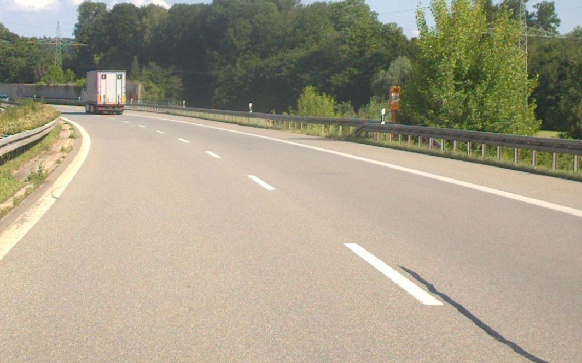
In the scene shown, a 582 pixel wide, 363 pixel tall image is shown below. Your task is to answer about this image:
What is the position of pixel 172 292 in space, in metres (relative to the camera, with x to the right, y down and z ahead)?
(-0.94, 0.87, 14.82)

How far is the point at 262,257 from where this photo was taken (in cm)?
1810

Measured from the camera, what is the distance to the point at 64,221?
23186mm

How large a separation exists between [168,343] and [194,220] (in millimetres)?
11613

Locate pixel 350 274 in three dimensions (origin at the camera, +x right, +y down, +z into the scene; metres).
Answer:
(0.52, 0.81, 16.37)

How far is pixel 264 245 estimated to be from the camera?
19.3 meters

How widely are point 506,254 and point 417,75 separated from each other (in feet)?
171

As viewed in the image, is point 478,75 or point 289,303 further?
point 478,75

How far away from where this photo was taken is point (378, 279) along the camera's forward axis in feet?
52.4

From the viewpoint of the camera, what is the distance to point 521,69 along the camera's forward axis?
67.5 metres

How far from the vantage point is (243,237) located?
20708mm

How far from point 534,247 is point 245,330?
749cm

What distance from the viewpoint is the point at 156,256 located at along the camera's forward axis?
59.5ft

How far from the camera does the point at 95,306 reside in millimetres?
13795

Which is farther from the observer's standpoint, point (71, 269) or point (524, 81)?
point (524, 81)

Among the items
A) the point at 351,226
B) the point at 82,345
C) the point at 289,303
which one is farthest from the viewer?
the point at 351,226

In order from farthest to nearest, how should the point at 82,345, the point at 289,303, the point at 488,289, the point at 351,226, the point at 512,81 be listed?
the point at 512,81, the point at 351,226, the point at 488,289, the point at 289,303, the point at 82,345

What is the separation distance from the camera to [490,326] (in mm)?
12684

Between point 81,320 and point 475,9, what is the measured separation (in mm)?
56309

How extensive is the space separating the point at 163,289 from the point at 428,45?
182 feet

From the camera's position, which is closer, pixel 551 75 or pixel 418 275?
pixel 418 275

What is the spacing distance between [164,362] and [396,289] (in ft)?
14.7

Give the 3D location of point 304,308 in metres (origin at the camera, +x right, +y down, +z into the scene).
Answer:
(0.10, 0.93, 13.84)
